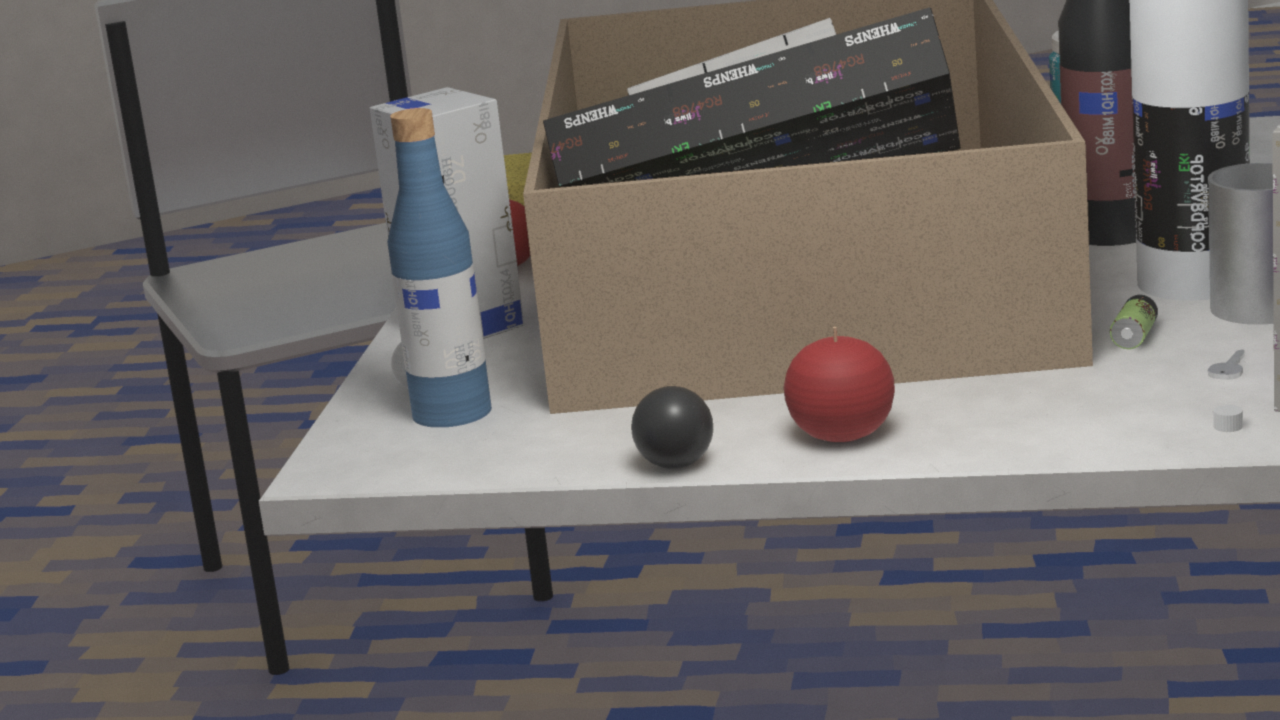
Pixel [879, 320] lies at roughly 1.69 metres from the camera.
The bottle near [434, 285] lies at a distance from the battery near [1133, 322] of about 0.51 metres.
The key near [1228, 368] and pixel [15, 226] differ in depth, and the closer of them is the key near [1228, 368].
The range from the camera to the cap near [1228, 418] is 1.56 metres.
